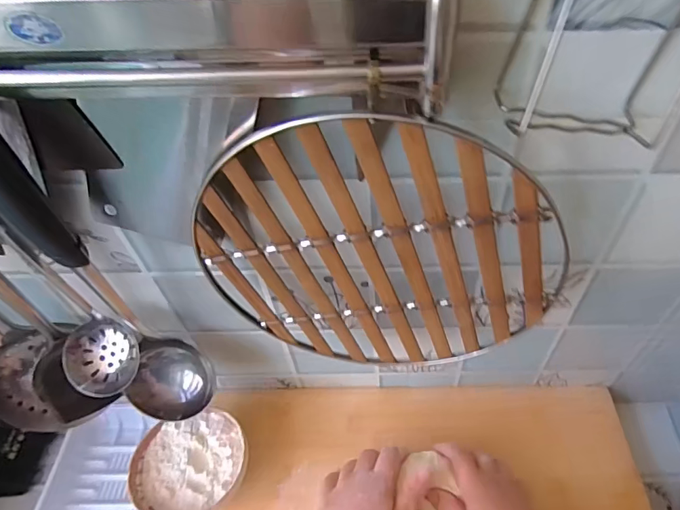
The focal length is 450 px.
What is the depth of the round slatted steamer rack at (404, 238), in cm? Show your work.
Opposite edges: (192, 240), (567, 238)
True size ≈ 28.6 cm
Size in pixels = sqrt((567 - 192)^2 + (240 - 238)^2) = 375 px
Distance from the camera = focal length * true size / size in pixels = 450 * 28.6 / 375 = 34.3 cm
